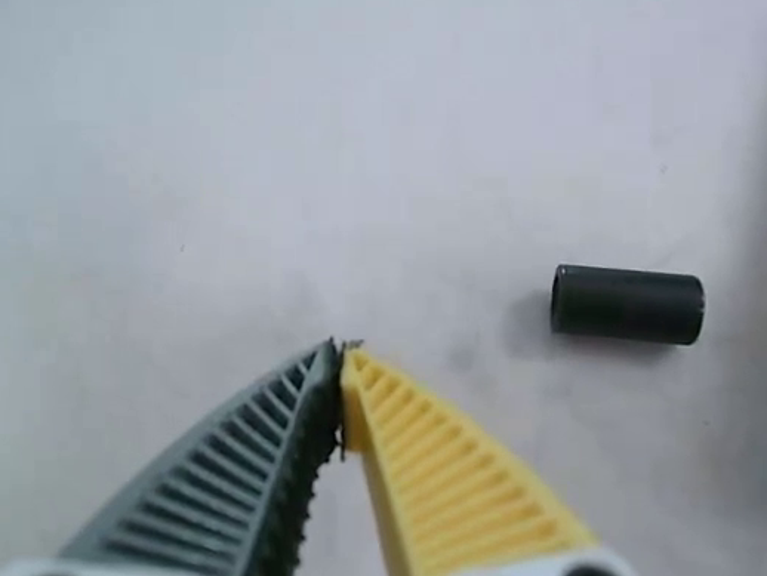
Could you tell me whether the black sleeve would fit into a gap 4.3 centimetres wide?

Yes

